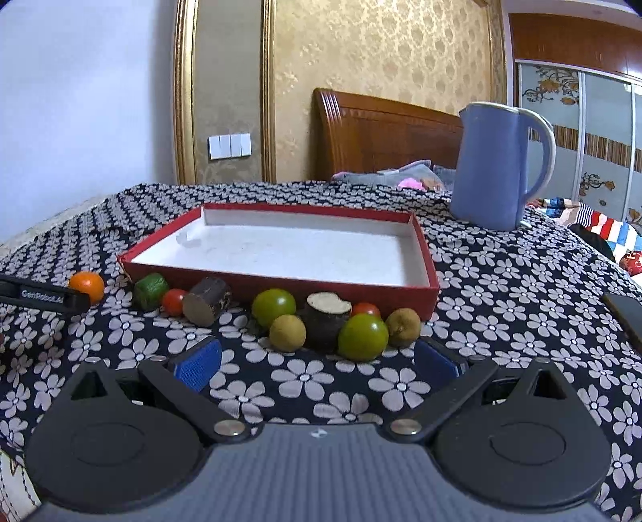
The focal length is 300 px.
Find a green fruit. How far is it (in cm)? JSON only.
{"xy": [362, 336], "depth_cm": 19.5}
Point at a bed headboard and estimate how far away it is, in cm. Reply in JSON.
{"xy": [385, 133], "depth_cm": 144.1}
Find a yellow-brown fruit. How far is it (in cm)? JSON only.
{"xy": [287, 332], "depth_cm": 20.6}
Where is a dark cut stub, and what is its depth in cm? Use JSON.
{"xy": [326, 319], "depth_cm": 21.1}
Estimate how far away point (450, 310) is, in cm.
25.9
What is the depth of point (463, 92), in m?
1.855
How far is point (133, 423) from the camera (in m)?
0.050
